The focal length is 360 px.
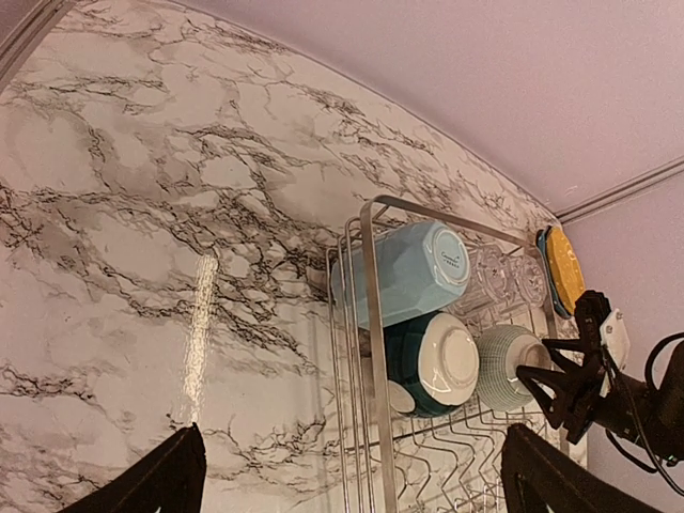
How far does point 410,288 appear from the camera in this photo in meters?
0.273

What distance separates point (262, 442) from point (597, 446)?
0.817 metres

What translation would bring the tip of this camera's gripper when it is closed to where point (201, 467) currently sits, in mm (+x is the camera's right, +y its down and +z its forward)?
(-45, 8, -2)

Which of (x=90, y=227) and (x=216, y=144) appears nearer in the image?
(x=90, y=227)

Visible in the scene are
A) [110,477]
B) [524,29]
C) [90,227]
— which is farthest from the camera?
[524,29]

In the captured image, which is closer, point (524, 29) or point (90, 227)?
point (90, 227)

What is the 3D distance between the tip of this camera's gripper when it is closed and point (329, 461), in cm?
25.4

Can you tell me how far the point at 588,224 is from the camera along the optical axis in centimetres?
83.1

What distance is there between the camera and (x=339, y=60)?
0.495m

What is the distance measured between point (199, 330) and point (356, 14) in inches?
17.64

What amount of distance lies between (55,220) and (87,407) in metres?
0.154

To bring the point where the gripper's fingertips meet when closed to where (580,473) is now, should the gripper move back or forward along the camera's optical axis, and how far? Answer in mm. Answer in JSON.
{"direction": "back", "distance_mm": 33}

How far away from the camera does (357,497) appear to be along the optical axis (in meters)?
0.310

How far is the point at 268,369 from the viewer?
0.306 m

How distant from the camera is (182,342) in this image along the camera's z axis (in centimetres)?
27.0

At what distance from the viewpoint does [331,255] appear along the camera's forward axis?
0.384 meters

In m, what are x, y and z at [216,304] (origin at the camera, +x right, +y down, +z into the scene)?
(-0.115, 0.035, 0.298)

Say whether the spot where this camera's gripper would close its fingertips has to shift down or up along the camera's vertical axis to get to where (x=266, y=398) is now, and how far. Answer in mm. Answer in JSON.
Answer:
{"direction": "down", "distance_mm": 65}

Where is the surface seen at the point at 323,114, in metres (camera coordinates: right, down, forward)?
(-0.034, -0.195, 0.447)

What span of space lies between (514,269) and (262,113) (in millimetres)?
345

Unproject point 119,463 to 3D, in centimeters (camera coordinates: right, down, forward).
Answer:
(-17.5, 15.2, 20.7)

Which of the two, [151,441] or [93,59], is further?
[93,59]

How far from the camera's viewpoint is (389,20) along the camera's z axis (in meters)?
0.429

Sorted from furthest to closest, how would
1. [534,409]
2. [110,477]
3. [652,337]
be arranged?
[652,337]
[534,409]
[110,477]

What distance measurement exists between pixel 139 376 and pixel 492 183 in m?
0.669

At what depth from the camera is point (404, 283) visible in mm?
274

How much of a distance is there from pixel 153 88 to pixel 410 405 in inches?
16.38
